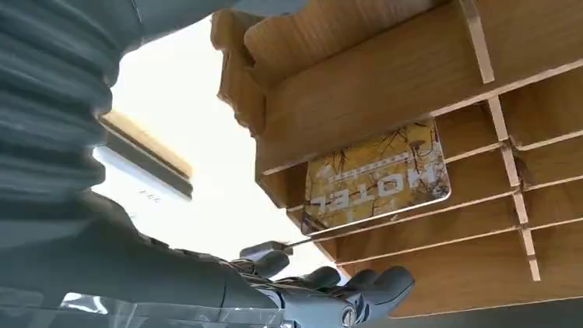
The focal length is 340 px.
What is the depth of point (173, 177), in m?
0.294
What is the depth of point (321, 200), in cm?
12.8
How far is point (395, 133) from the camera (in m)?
0.130
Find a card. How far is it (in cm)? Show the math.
Position in the image: (377, 176)
Endpoints: (304, 195), (442, 157)
Span in the image = sqrt((442 - 304)^2 + (195 - 157)^2) = 143 px
True span ≈ 5.3 cm
Distance = focal length * true span / span in the image = 340 * 5.3 / 143 = 12.6 cm
